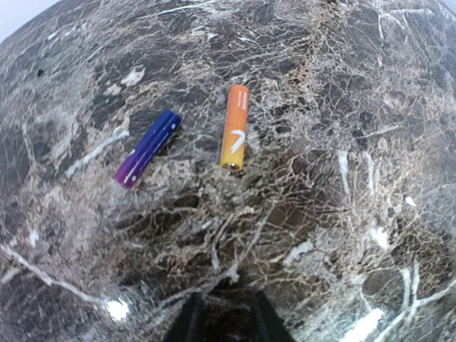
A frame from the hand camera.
Q1. What is the distance between the camera and the orange battery at (235, 127)? Use millimeters.
A1. Around 113mm.

Q2. So how long's the blue battery at (147, 147)? Use millimeters.
A2. Around 42mm.

Q3. So how far is the orange battery at (235, 127) from the blue battery at (147, 147)? Use millimeters.
A3. Around 42mm.

